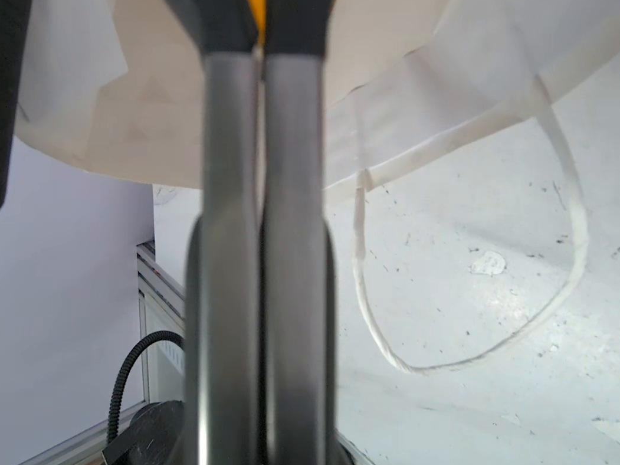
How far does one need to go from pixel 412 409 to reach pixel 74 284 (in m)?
0.470

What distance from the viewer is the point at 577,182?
193 mm

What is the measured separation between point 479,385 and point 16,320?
539mm

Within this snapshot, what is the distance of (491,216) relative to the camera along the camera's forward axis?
8.70 inches

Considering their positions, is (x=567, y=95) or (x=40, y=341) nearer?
(x=567, y=95)

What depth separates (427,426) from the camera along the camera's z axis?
0.912 feet

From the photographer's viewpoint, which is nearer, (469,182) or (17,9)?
(17,9)

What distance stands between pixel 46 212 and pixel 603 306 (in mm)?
539

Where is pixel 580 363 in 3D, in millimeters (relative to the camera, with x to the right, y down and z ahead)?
(124, 56, 211)

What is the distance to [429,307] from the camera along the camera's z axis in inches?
10.14

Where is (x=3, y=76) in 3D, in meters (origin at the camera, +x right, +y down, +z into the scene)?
(-0.090, -0.043, 0.102)

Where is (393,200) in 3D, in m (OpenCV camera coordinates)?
(0.050, -0.019, 0.259)

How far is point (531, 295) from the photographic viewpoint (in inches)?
8.57

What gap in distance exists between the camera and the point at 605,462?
213 mm

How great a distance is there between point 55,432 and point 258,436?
2.305 ft

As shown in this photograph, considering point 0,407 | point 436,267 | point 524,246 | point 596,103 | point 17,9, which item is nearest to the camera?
point 17,9

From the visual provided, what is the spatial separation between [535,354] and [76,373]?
1.984 ft

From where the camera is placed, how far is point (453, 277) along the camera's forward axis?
24.3 centimetres

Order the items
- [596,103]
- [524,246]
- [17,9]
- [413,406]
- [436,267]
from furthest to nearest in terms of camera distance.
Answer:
[413,406] > [436,267] > [524,246] > [596,103] > [17,9]

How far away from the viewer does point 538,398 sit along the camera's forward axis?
0.744 ft

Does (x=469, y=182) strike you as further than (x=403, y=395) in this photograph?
No

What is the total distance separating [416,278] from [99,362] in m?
0.549

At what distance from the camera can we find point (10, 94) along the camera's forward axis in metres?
0.106
